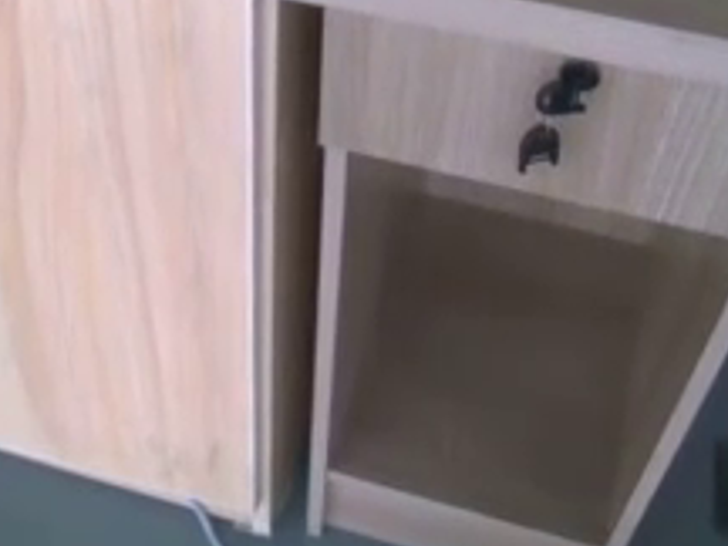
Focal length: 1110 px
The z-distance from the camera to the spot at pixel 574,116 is 24.9in.
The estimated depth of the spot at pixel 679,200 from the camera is 26.2in.
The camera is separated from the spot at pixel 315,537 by 43.8in.
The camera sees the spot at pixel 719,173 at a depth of 25.4in.
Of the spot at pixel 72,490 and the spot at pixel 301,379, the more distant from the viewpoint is the spot at pixel 72,490.
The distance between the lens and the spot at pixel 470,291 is 45.8in.
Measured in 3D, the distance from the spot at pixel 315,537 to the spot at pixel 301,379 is 8.8in.
